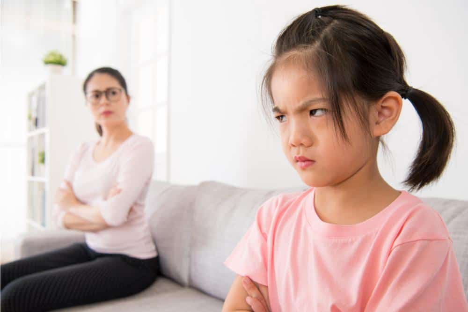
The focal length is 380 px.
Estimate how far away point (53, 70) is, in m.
3.371
